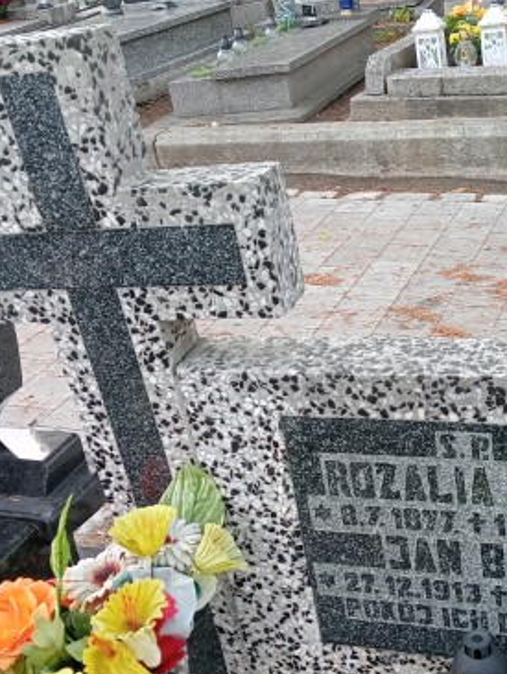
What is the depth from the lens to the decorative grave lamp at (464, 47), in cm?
507.7
